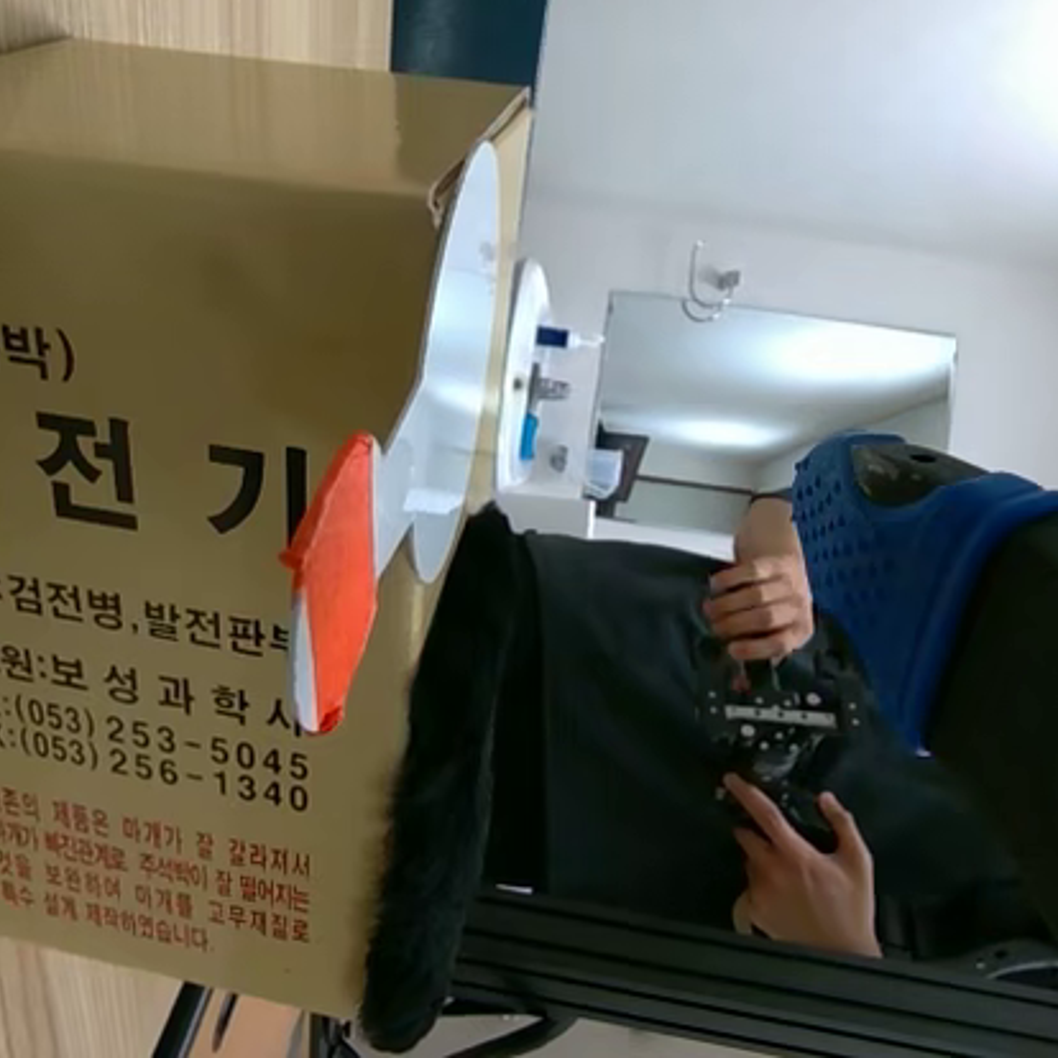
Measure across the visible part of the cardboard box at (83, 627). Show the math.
Physical size ≈ 19.1 cm
Edges: (44, 941), (155, 51)
Size in the image = √((155 - 44)² + (941 - 51)²) = 897 px
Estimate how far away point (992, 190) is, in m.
2.209
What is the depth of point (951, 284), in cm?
258.6
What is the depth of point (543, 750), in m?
1.019
